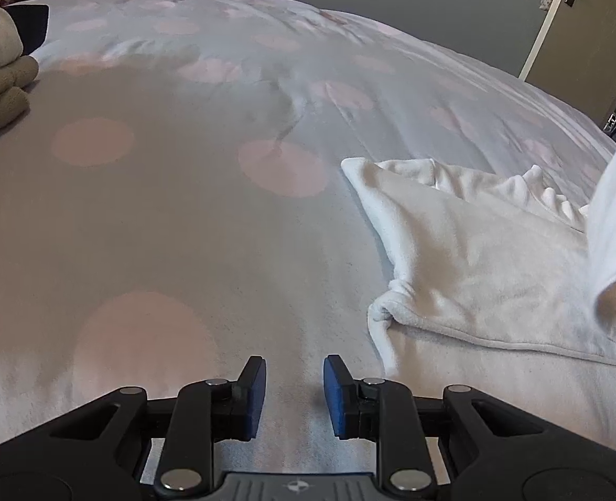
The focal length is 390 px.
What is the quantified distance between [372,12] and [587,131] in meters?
1.052

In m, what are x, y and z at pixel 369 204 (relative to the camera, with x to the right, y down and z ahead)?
(0.042, -0.032, 0.264)

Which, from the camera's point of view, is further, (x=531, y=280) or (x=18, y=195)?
(x=531, y=280)

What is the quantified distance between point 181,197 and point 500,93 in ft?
2.342

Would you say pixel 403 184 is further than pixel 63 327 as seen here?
Yes

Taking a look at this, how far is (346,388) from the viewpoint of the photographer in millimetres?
108

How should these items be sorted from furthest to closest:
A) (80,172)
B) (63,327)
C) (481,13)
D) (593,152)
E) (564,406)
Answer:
(481,13) > (593,152) > (80,172) > (564,406) > (63,327)

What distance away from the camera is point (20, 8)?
0.272 metres

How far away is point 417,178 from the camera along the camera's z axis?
32.1 centimetres

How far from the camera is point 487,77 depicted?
0.750m

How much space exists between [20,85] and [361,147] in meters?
0.335

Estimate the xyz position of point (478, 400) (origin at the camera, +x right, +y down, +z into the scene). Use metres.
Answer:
(0.044, 0.038, 0.088)

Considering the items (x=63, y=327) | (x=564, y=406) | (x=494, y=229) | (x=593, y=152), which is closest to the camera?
(x=63, y=327)

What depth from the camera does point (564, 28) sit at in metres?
1.274

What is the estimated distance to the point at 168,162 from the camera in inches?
10.40

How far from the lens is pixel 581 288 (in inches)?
10.79

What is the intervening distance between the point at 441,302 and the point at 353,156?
16.1 cm

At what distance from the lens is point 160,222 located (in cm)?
22.4

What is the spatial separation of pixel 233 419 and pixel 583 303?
0.300 m

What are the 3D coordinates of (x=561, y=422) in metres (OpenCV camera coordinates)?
(0.160, 0.104, 0.189)

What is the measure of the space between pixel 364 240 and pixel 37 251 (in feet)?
0.677

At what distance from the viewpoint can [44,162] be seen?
0.767 ft

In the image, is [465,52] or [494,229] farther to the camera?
[465,52]
